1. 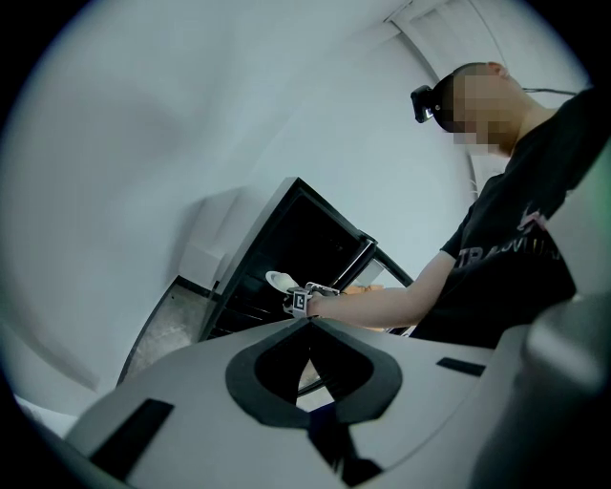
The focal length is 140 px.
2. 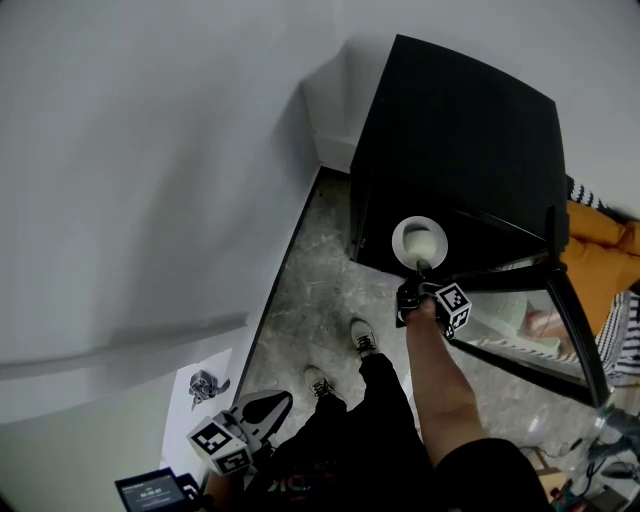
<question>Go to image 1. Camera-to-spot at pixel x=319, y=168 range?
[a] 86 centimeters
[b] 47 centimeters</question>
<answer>[a] 86 centimeters</answer>
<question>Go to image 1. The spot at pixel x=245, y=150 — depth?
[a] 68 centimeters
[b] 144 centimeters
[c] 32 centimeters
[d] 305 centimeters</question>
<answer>[a] 68 centimeters</answer>
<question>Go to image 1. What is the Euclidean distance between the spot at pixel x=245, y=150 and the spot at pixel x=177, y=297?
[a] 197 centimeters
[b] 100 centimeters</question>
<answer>[b] 100 centimeters</answer>
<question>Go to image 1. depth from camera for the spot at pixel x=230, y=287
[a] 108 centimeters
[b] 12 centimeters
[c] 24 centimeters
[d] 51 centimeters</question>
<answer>[d] 51 centimeters</answer>
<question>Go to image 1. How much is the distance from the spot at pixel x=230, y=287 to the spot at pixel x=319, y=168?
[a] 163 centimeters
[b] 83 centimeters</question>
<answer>[b] 83 centimeters</answer>
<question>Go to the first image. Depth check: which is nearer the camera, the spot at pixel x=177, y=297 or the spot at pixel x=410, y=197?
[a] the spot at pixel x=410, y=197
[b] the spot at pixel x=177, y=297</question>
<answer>[b] the spot at pixel x=177, y=297</answer>
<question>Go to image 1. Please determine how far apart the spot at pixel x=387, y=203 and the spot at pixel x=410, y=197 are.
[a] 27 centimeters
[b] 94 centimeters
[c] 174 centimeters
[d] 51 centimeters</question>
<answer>[a] 27 centimeters</answer>
